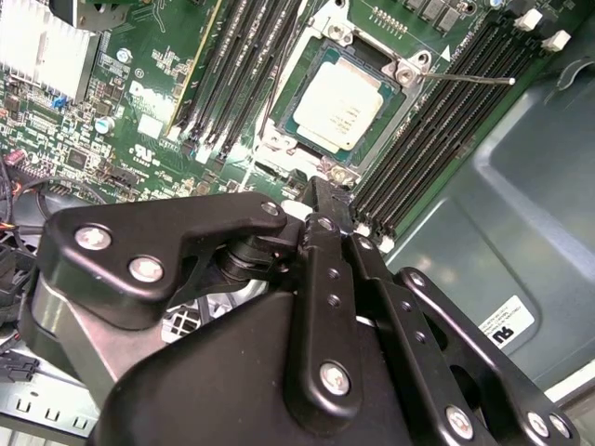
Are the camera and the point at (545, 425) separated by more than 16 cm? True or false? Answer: false
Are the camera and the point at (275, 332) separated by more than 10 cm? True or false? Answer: false
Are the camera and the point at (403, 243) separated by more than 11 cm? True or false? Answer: true
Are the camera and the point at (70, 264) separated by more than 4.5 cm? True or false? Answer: true
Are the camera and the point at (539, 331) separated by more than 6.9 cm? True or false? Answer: true
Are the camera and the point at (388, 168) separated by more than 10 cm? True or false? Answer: true
